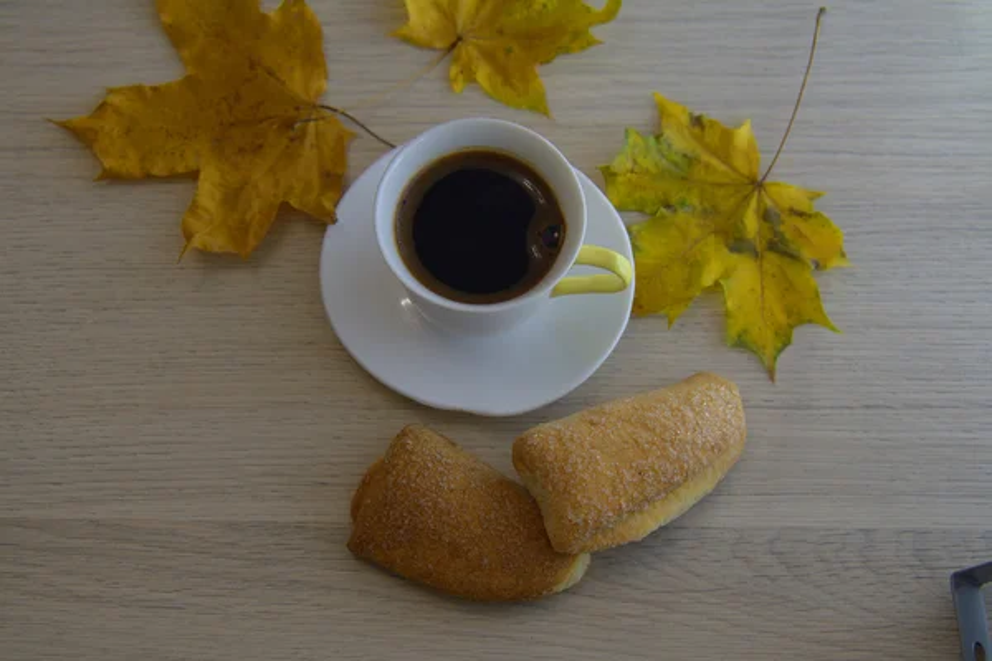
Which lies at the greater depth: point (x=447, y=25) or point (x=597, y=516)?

point (x=447, y=25)

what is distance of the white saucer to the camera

0.554 metres

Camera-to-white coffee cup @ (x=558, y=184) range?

0.534 metres

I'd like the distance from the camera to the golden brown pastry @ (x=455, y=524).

0.532 metres

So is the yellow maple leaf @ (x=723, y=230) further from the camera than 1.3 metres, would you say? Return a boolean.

false

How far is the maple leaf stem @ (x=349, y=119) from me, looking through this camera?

0.607 metres

